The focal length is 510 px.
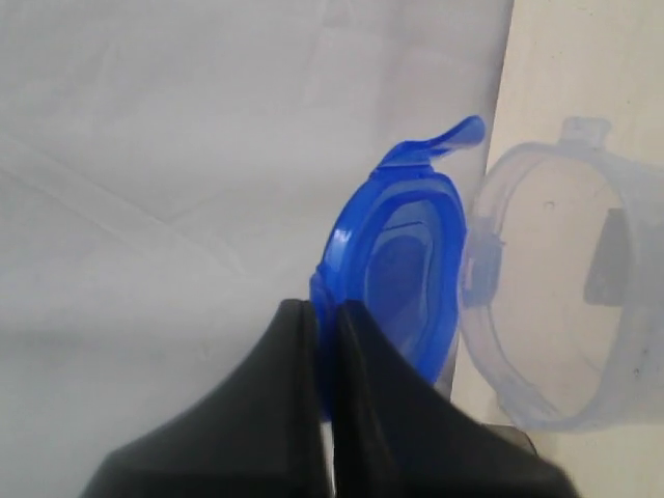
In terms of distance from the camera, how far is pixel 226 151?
0.478 m

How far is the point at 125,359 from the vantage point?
19.28 inches

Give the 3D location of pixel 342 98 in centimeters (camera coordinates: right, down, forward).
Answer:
(1.2, -12.2, 48.5)

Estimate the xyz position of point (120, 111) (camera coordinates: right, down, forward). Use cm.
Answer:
(-18.7, -10.3, 46.0)

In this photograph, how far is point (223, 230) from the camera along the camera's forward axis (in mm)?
488

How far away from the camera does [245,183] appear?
0.485 meters

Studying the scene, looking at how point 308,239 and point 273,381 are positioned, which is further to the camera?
point 308,239

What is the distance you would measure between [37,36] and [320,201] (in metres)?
0.283

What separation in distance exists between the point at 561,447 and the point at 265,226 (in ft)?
1.006

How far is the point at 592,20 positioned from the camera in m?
0.385

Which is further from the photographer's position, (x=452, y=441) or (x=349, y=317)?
(x=349, y=317)

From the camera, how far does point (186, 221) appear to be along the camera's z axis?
1.580ft

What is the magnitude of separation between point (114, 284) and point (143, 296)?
28mm

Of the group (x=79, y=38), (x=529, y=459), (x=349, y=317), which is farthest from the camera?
(x=79, y=38)

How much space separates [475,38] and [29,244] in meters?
0.456

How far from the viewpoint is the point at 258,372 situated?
0.084 meters

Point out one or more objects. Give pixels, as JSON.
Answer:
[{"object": "clear container", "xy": [550, 301]}, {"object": "blue lid", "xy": [399, 259]}]

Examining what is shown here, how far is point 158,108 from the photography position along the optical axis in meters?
0.464
